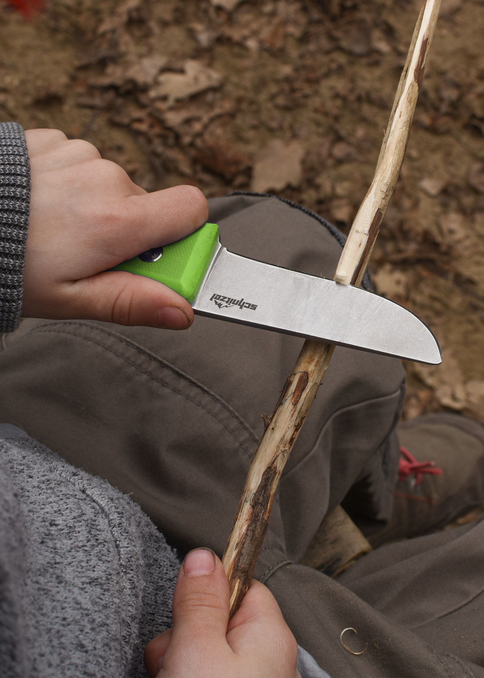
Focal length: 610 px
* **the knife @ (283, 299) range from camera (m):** 0.23
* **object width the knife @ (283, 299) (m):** 0.02
